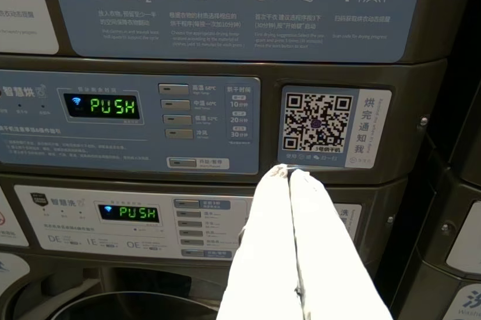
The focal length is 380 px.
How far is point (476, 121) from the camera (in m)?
0.389
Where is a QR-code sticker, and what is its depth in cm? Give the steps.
Position in the image: (316, 111)
Opposite edges: (284, 120), (348, 124)
Apparent size = √((348 − 284)² + (124 − 120)²) = 64 px
Actual size ≈ 6.2 cm
Depth = focal length × actual size / apparent size = 380 × 6.2 / 64 = 36.8 cm
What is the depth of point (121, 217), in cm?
45.0
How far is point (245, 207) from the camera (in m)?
0.434
